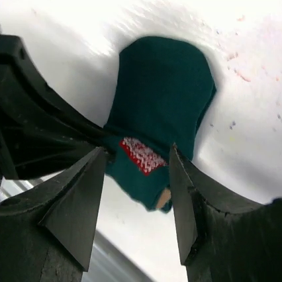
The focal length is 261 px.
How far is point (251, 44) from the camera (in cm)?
18.6
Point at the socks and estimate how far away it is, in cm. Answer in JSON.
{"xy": [162, 100], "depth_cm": 21.3}
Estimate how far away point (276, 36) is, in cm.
17.9
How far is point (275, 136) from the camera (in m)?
0.192
